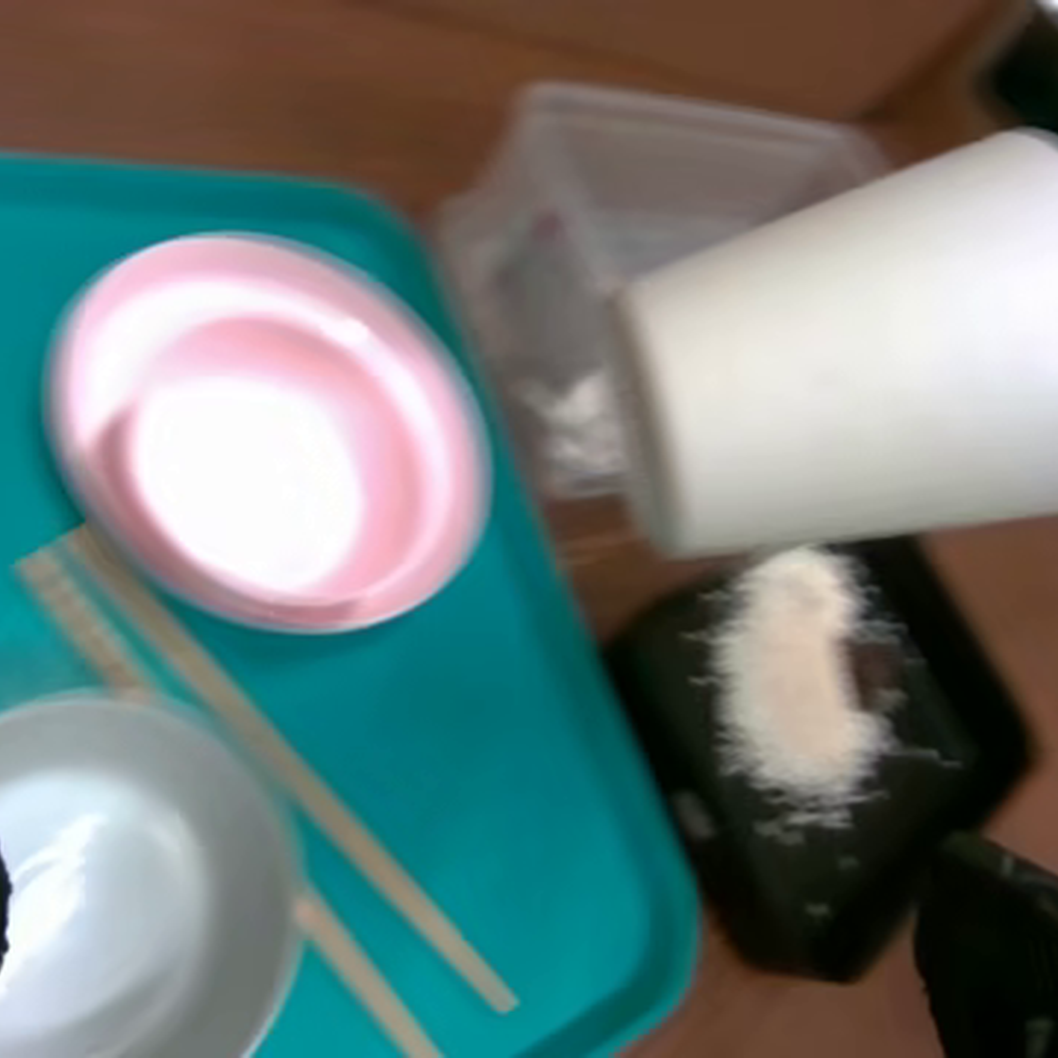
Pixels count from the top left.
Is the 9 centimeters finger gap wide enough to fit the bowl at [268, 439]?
No
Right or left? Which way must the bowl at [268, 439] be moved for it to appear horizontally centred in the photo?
right
